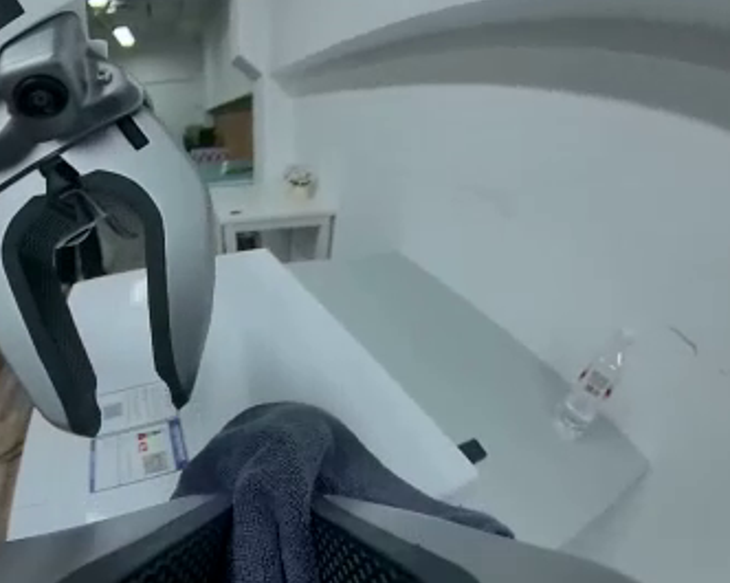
Would you say the dark blue cloth at [275, 467] is behind the point at [427, 333], depth-wise, from the camera's view? Return JSON.
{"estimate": false}
Which is further off, the point at [218, 544] or the point at [322, 291]? Return JSON.
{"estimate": "point at [322, 291]"}
How far is the dark blue cloth at [275, 467] to the point at [322, 291], in cm? Return JSON.
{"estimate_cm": 87}
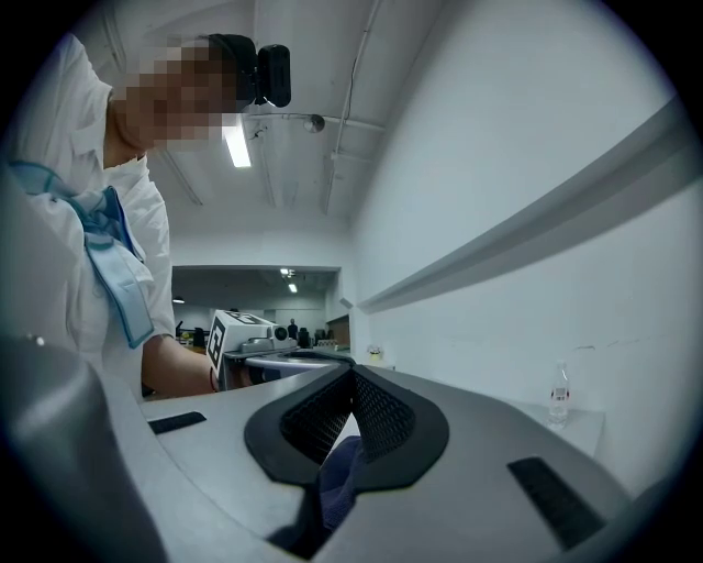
Would you say the point at [430, 140] is behind the point at [282, 210], depth-wise, from the camera's view? Return JSON.
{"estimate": false}
Which is further off, the point at [224, 356] or the point at [317, 158]? Return JSON.
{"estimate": "point at [317, 158]"}
How far is the point at [317, 158] to the point at [278, 243], in cm? Return JSON.
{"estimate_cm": 142}
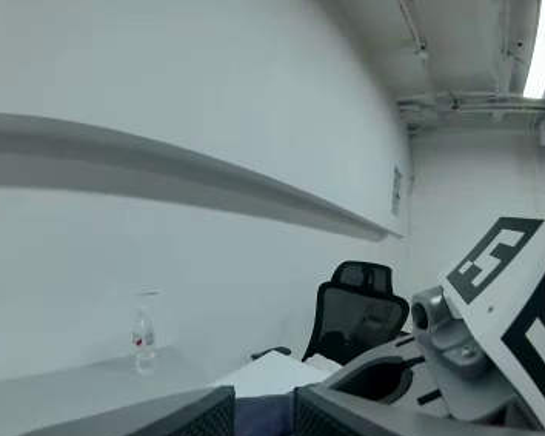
Would you say the point at [434, 221] is behind the point at [122, 139], depth-wise, from the camera's view? Return JSON.
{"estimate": true}
Which is further off, the point at [351, 236] or the point at [408, 210]? Return JSON.
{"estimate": "point at [408, 210]"}
How far is the point at [165, 224] to the point at [376, 113], in cm? Return JSON.
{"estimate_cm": 208}
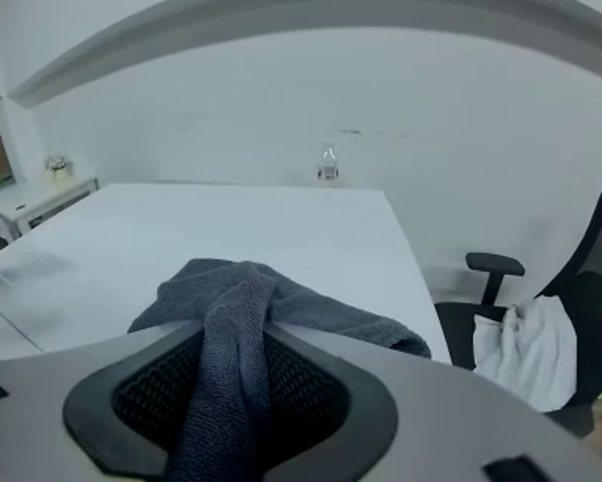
Would you say the point at [442, 153] is behind the point at [200, 178], depth-wise, from the camera's view? Return JSON.
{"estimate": false}
Which is further off, the point at [84, 181] or the point at [99, 234]? Return JSON.
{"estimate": "point at [84, 181]"}
How far is the point at [150, 151] to the point at [84, 181], in cm? Return JSON.
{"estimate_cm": 61}
